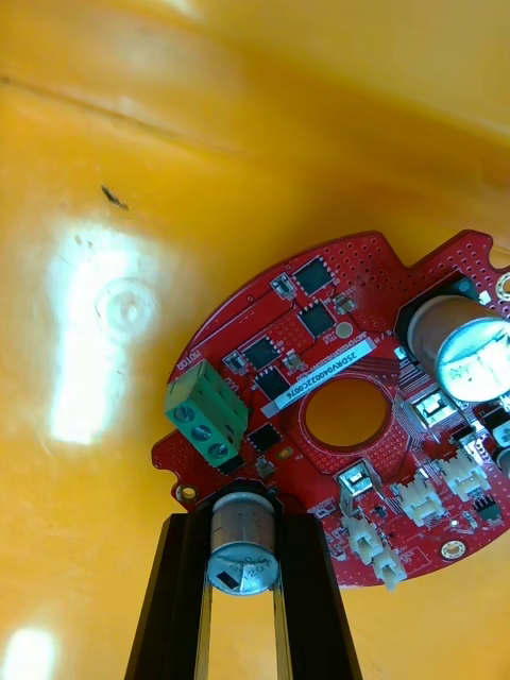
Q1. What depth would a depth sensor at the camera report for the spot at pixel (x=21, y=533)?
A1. It's 0.134 m away.

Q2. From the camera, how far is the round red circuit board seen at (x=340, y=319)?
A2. Somewhere near 0.096 m.

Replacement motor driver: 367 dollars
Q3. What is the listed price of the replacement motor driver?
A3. 367 dollars

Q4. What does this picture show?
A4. A black two-fingered gripper is closed around a silver cylindrical component on a red circuit board, against a shiny yellow-orange surface.

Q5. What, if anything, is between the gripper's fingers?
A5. A silver cylindrical component

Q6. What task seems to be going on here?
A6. Picking up a circuit board

